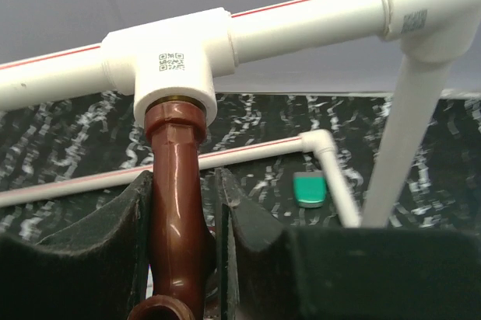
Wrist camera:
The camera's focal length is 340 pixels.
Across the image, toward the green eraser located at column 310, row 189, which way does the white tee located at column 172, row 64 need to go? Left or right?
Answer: right
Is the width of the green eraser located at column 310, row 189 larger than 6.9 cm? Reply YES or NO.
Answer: NO.
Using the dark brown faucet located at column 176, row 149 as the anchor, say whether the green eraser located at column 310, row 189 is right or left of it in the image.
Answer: right
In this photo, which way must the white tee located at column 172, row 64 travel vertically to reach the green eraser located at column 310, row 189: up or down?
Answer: down
